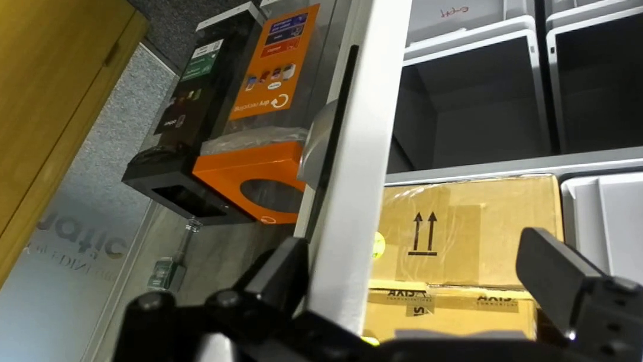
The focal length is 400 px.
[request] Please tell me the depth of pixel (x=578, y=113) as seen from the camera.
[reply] From the lens, pixel (x=578, y=113) is about 128 centimeters away.
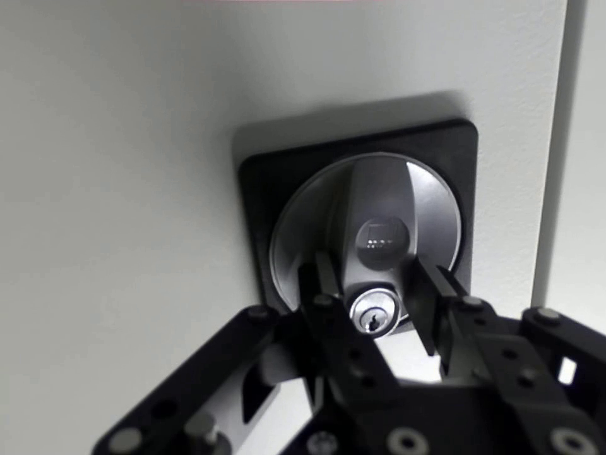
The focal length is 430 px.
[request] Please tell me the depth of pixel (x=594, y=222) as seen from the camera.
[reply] From the lens, pixel (x=594, y=222) is about 20 centimeters away.
